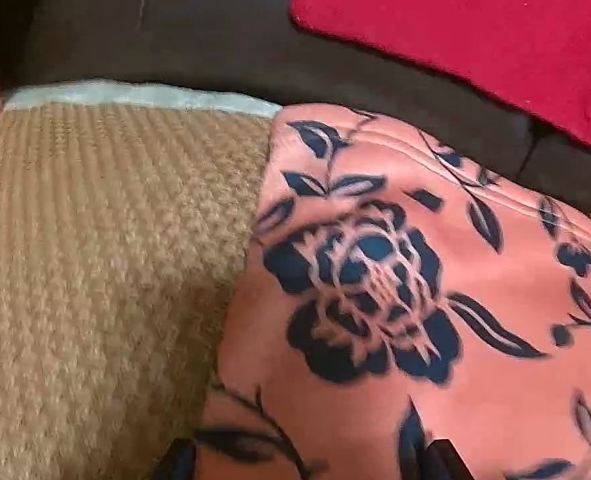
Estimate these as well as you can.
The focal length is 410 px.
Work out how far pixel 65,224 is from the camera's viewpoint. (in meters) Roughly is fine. 0.17 meters.
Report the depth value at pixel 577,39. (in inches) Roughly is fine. 10 inches.
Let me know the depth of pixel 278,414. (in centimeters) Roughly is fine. 11 centimeters.
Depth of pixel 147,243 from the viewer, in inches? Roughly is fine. 7 inches.
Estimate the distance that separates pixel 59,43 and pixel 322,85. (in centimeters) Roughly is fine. 25 centimeters.
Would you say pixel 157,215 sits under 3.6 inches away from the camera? Nope.
